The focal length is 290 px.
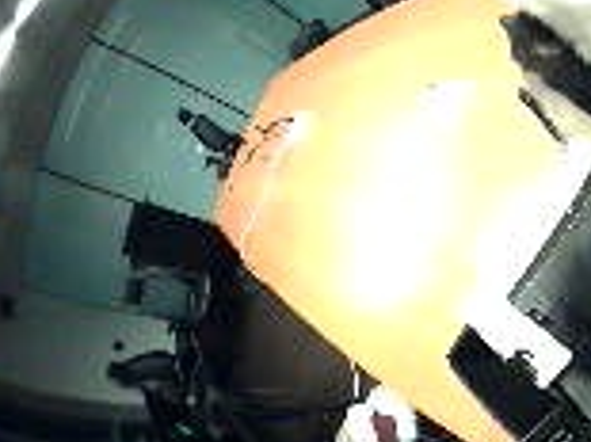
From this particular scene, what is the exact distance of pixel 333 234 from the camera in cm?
86.5

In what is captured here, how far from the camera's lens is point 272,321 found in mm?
2634

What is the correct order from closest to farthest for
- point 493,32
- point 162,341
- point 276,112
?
1. point 493,32
2. point 276,112
3. point 162,341

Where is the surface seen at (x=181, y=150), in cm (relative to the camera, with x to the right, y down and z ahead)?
(-216.0, -129.1, 545.4)

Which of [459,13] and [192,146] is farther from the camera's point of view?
[192,146]

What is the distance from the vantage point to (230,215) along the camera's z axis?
182.0 centimetres

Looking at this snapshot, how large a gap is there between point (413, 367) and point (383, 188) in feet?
1.511

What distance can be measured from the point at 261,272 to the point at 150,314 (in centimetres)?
240.1

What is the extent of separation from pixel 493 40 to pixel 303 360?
222.8cm

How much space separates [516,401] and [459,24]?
1035mm

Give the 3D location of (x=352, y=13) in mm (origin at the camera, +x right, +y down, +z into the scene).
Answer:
(578, -3088, 3765)

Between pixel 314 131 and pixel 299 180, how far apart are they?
0.232 meters

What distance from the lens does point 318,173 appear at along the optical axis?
42.25 inches

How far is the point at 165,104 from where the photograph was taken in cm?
515.5

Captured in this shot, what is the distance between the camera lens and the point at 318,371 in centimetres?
190.2

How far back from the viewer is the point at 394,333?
56.2 cm

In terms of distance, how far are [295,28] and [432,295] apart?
251.01 inches

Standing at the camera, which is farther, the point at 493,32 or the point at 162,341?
the point at 162,341

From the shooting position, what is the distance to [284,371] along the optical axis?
2.263 m

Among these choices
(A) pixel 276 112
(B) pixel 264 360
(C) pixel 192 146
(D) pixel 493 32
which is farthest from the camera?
(C) pixel 192 146

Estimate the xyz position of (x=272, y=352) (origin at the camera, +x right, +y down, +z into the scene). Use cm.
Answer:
(-26.0, 114.8, 249.1)

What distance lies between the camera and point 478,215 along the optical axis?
480mm

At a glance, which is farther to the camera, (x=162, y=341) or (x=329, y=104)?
(x=162, y=341)
